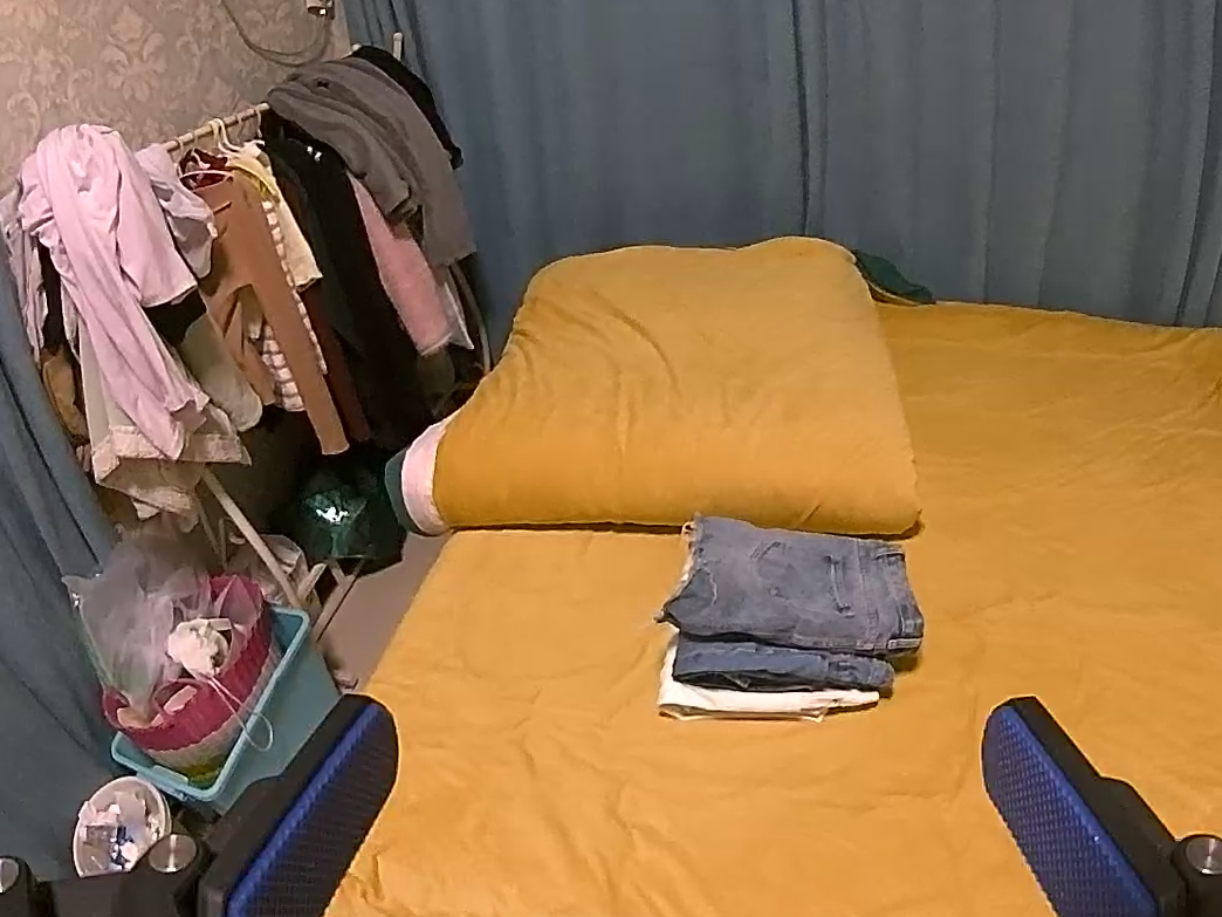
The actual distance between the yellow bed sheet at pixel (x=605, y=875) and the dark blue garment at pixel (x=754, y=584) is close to 0.41 m.
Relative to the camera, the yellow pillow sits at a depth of 1.28 m.
